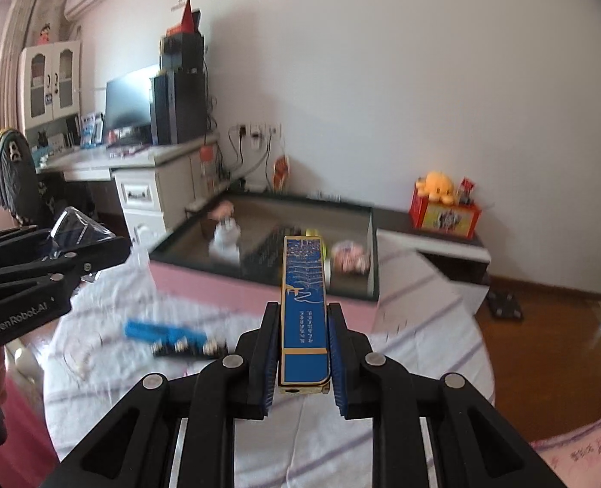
### Say the depth of the surface at (265, 64).
Options: 45.1cm | 71.1cm | 112.1cm | 28.6cm
112.1cm

### Say the depth of the surface at (375, 189).
Options: 133.8cm | 246.9cm | 455.7cm | 72.5cm
133.8cm

### Say the depth of the surface at (316, 127).
Options: 124.5cm | 210.0cm
124.5cm

### Say the depth of the surface at (394, 229).
Options: 200.0cm | 607.9cm | 348.7cm | 114.7cm
114.7cm

### Say the depth of the surface at (283, 356).
Options: 8.9cm | 4.4cm
8.9cm

### Say the depth of the surface at (224, 164).
Options: 269.0cm | 143.7cm | 76.8cm
143.7cm

### Depth reading at the surface at (285, 64)?
Options: 52.9cm | 110.5cm
110.5cm

### Measure how far the surface at (394, 229) and the surface at (224, 164) are from each other.
Options: 48.0cm | 99.5cm | 206.1cm
99.5cm

